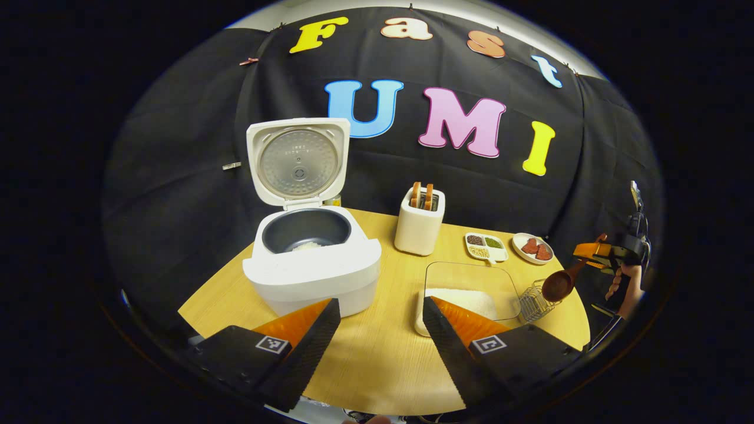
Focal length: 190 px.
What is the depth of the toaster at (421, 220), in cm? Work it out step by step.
Real size ≈ 11.5 cm
Opposite edges: (398, 216), (440, 225)
Apparent size = √((440 - 398)² + (225 - 216)²) = 43 px
Depth = focal length · real size / apparent size = 190 · 11.5 / 43 = 50.8 cm
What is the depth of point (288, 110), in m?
0.63
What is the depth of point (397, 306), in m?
0.37
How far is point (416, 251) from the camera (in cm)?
52.6
